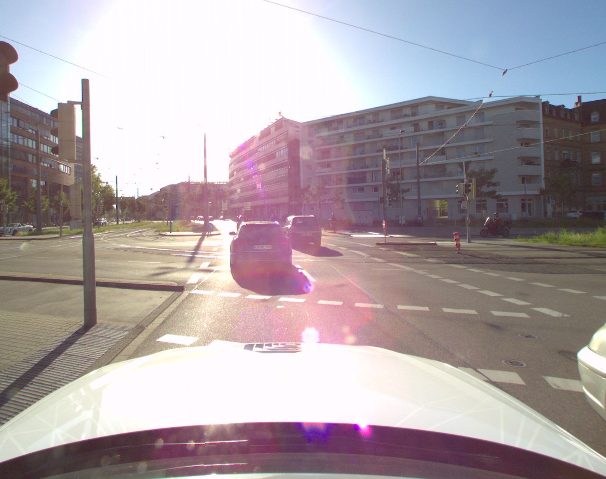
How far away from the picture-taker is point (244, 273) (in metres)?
9.76

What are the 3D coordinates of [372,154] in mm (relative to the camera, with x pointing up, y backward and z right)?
(16171, -67334, 13008)

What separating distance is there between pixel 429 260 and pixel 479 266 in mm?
1739

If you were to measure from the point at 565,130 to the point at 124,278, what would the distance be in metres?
72.9

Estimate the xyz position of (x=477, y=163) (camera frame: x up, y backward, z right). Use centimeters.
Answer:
(1239, -5918, 2796)

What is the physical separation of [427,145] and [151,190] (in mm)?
47407

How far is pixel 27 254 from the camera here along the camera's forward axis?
1653cm

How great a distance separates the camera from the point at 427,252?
15113 mm

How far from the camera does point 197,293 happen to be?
7.08 metres

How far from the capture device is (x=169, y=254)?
15.9 m

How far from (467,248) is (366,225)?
2530 centimetres

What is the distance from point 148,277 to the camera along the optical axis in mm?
9486

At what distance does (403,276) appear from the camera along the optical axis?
939 cm

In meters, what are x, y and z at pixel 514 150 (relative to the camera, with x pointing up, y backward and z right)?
(13.58, -56.35, 32.08)

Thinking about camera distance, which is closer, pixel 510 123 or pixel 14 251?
pixel 14 251

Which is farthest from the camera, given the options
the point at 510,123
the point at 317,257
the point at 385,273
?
the point at 510,123

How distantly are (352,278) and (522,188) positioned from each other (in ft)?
189

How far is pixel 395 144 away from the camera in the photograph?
217 feet

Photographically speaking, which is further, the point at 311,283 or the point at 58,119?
the point at 311,283

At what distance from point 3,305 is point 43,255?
40.2ft

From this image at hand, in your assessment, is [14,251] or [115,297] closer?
[115,297]

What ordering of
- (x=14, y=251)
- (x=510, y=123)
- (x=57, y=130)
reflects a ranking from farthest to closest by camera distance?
(x=510, y=123)
(x=14, y=251)
(x=57, y=130)

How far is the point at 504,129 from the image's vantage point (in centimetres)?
5675
